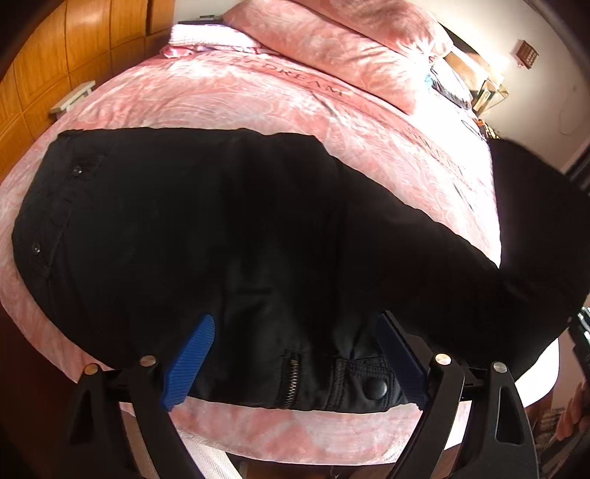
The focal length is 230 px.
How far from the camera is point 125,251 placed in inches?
5.00

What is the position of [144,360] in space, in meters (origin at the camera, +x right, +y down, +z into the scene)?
(-0.058, 0.042, 0.065)

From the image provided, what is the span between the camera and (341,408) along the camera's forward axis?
0.443 ft

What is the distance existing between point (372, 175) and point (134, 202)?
288 mm

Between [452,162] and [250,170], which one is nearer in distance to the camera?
[250,170]

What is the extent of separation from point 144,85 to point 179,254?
1.429 ft

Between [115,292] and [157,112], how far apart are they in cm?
28.4

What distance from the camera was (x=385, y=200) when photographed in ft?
0.690

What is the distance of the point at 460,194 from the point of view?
37.3cm

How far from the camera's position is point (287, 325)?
145 millimetres

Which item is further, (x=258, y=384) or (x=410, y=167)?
(x=410, y=167)

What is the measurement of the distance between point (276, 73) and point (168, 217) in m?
0.453

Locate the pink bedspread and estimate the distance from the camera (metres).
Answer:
(257, 96), 0.323 metres

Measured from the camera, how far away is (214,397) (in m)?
0.120

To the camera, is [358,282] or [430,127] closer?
[358,282]

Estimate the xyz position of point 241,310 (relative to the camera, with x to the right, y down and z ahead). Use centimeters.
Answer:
(-3.3, 3.8, 13.8)

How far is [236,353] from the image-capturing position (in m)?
0.127

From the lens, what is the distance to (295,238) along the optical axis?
6.65 inches
